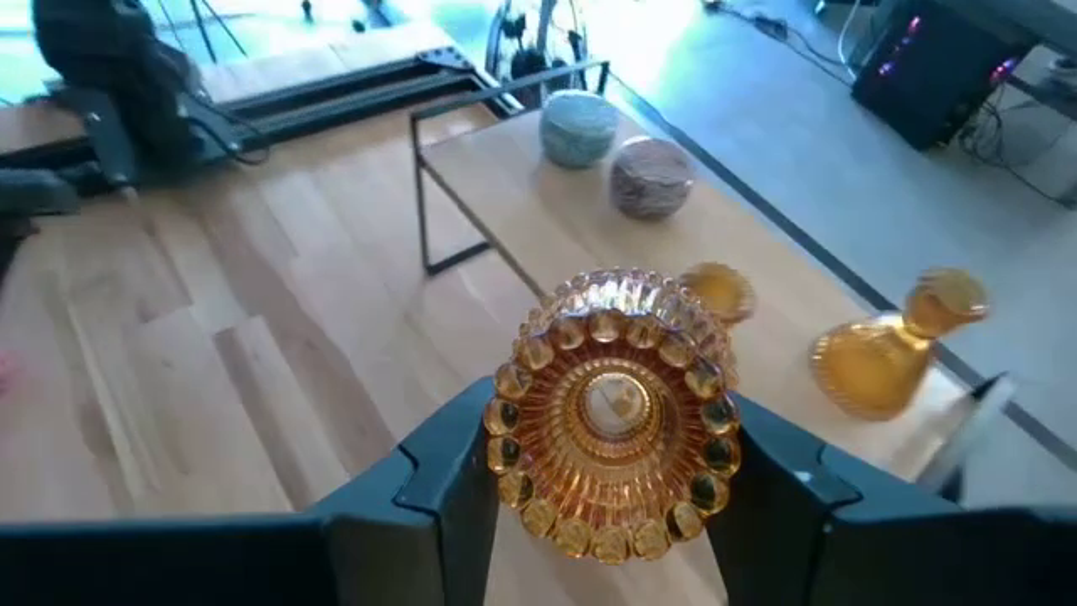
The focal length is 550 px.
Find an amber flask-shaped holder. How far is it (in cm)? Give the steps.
Pixel: (872, 356)
Endpoints: (829, 394), (985, 298)
Size in pixels = √((985 - 829)² + (394 - 298)²) = 183 px
Real size ≈ 10.2 cm
Distance = focal length × real size / size in pixels = 550 × 10.2 / 183 = 30.7 cm
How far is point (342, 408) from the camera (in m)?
0.456
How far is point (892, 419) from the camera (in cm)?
35.2
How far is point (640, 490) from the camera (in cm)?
8.4
